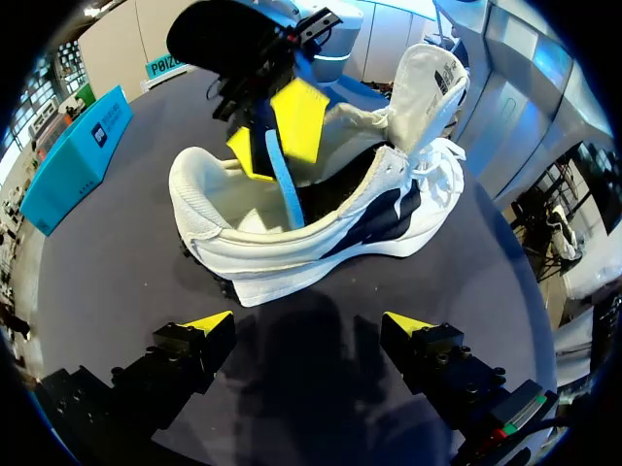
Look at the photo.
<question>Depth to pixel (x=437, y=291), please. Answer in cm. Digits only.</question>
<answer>17.3</answer>
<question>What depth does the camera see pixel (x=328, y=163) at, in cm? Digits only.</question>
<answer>15.6</answer>
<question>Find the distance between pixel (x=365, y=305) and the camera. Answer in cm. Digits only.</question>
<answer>16.8</answer>
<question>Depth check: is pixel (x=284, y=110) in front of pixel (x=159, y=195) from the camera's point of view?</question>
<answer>Yes</answer>
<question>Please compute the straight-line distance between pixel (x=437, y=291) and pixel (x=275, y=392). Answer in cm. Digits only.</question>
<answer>17.8</answer>
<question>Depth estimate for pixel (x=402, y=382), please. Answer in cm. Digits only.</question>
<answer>13.4</answer>
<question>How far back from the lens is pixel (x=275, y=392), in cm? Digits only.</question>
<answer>13.1</answer>
